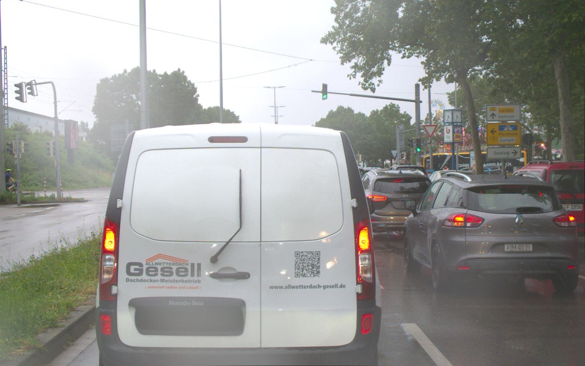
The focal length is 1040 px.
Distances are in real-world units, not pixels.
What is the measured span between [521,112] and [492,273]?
107 ft

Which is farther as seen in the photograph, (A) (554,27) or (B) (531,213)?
(A) (554,27)

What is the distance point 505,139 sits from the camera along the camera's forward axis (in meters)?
43.5

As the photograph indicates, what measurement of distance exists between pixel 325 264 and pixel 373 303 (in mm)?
377

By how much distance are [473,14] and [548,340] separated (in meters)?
24.5

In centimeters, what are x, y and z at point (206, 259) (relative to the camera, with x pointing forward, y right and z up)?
(600, -48, -46)

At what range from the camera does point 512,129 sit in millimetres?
43447

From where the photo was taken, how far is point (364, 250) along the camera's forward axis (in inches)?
238

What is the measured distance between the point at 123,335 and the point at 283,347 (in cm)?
93

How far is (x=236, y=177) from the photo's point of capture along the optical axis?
6034 mm

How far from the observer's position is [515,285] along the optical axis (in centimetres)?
1189

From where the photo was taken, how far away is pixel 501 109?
1712 inches

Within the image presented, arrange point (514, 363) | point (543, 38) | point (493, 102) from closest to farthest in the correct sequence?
point (514, 363), point (543, 38), point (493, 102)

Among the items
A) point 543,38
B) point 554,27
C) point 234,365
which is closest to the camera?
point 234,365

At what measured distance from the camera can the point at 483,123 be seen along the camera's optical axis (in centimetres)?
4787

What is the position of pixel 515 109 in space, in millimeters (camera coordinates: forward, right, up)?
(43448, 9337, 2898)

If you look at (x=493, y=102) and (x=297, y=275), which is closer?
(x=297, y=275)

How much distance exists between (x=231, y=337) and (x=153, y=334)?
457mm

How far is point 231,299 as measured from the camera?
19.7 ft

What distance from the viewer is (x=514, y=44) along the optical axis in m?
38.1

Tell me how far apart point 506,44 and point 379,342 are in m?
33.6

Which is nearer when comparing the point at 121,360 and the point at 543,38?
the point at 121,360

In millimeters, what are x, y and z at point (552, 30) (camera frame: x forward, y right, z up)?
(29367, 7368, 4141)
